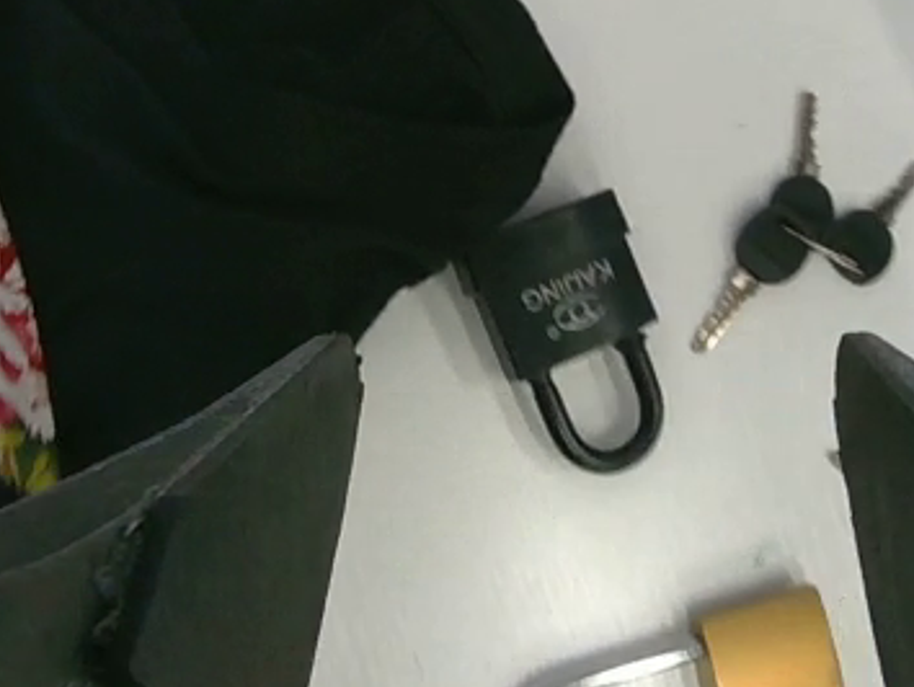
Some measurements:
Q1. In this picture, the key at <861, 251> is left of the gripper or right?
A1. Right.

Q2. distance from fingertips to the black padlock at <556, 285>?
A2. Around 16.9 cm.

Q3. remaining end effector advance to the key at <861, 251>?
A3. Around 15.6 cm.

